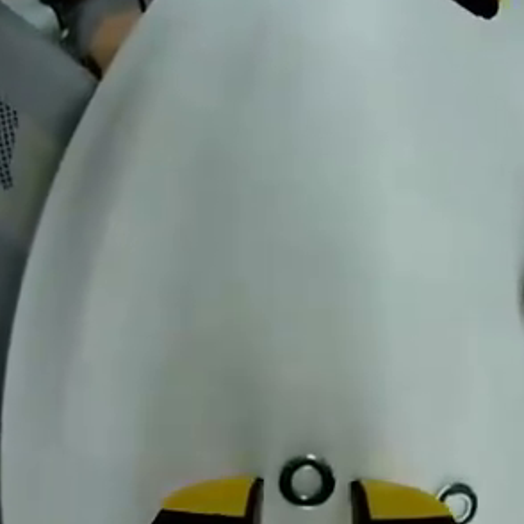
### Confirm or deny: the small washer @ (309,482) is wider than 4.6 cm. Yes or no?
no

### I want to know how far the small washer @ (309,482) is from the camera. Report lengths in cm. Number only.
12.3

